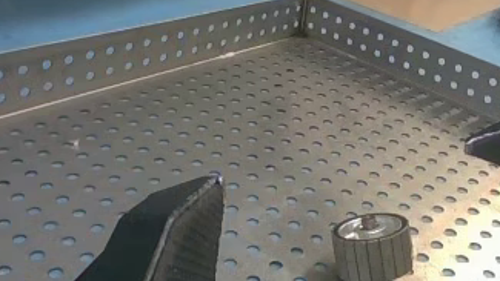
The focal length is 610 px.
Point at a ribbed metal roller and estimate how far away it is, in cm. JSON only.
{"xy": [373, 243], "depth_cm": 24.6}
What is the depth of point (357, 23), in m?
0.490
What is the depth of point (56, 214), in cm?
28.6
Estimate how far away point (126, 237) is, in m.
0.078
